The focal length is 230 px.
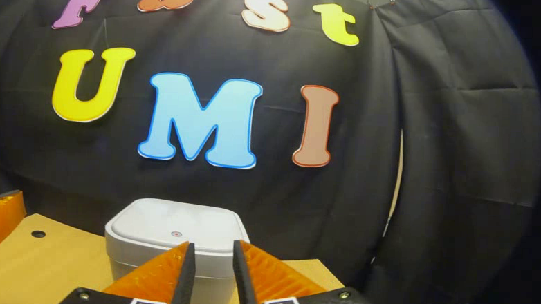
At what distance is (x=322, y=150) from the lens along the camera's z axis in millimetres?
727

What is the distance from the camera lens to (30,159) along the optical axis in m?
0.420

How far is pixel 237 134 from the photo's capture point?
2.024 feet

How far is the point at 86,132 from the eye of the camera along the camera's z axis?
49.7cm

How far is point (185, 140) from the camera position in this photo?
0.576m

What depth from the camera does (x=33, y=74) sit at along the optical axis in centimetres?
39.3

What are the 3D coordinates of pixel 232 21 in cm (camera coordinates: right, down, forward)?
(-9.7, -51.0, 62.8)

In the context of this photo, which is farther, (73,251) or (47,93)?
(47,93)

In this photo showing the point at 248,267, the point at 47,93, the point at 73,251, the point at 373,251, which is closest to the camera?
the point at 248,267

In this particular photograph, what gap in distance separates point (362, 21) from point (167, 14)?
0.830 m

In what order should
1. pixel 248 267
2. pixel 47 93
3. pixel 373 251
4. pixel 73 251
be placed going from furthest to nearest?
pixel 373 251, pixel 47 93, pixel 73 251, pixel 248 267

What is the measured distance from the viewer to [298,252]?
752mm

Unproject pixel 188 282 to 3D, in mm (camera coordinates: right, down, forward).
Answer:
(-40, 85, 98)

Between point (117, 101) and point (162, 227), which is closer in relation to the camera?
point (162, 227)

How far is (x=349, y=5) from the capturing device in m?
0.771

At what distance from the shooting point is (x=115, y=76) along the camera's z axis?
1.686ft

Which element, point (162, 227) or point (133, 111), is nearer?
point (162, 227)

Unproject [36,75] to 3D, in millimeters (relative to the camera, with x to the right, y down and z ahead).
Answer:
(-814, -331, 399)

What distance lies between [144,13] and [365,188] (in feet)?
3.510

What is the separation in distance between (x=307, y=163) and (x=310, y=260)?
43.6cm

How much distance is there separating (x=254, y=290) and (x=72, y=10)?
1.097 metres

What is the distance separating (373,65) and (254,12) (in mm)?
512

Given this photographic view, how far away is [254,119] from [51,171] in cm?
72.0
